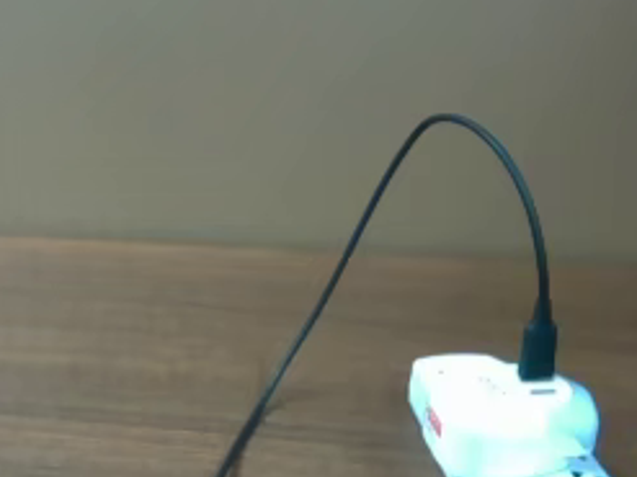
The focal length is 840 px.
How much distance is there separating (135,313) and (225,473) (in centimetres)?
16.9

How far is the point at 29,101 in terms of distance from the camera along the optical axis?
0.600 meters

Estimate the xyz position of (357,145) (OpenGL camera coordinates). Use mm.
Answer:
(26, 67, -624)

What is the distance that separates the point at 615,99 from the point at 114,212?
0.372m

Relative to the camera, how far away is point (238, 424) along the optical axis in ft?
1.416

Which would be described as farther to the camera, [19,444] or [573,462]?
[19,444]

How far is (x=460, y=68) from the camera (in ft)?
1.981

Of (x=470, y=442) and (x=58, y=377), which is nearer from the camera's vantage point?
(x=470, y=442)

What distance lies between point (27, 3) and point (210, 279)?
0.233m

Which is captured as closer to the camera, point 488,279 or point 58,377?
point 58,377

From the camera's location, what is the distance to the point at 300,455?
1.356 feet

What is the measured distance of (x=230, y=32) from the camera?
587mm

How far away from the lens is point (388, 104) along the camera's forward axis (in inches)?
24.10

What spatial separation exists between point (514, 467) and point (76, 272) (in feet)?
1.134

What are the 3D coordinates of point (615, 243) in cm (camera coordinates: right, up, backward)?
(22.1, -0.5, -66.3)

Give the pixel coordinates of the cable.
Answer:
(261, 406)

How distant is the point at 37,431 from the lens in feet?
1.351

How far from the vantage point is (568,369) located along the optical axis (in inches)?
20.03
